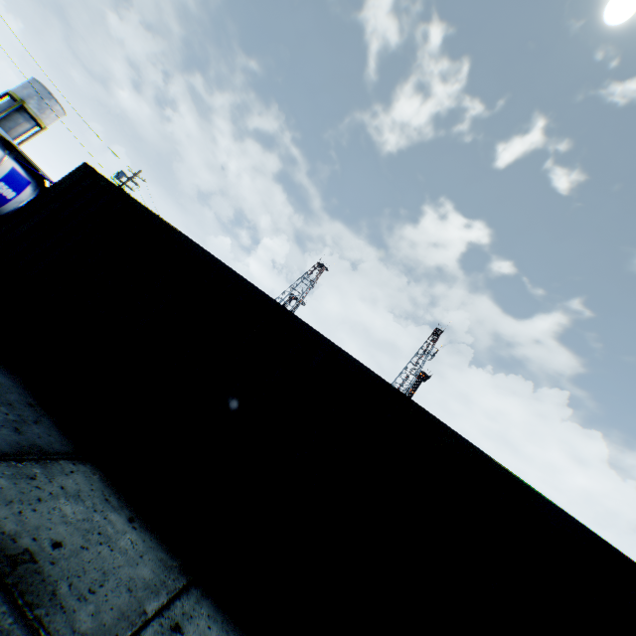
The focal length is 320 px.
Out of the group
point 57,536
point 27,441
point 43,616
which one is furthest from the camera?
point 27,441

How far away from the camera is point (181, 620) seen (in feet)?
8.98

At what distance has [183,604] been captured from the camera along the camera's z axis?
2914 mm

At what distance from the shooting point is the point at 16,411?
11.8 ft

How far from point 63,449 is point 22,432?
448 millimetres

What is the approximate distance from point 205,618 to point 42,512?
175 centimetres

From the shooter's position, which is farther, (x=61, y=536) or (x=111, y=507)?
(x=111, y=507)

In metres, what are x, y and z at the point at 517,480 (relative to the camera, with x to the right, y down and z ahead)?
(2.33, 1.90, 3.72)

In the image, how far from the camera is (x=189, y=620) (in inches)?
110

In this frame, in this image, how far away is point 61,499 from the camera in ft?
9.63

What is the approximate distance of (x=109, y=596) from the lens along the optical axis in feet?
7.98

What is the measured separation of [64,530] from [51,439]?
138cm

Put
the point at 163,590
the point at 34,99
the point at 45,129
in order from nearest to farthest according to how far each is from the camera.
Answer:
the point at 163,590 < the point at 34,99 < the point at 45,129

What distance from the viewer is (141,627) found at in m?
2.40

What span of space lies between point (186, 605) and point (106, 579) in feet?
2.72

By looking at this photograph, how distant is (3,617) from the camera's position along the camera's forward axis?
182 centimetres

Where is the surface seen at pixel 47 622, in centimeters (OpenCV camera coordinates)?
(-167, 188, 196)

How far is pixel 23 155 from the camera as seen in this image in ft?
38.3

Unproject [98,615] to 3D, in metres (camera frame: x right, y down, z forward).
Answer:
(-1.55, 2.10, 2.24)

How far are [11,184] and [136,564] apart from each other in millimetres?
14224

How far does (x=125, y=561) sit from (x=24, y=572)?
35.8 inches

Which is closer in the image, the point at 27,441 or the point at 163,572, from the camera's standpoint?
the point at 163,572

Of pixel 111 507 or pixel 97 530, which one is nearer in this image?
pixel 97 530
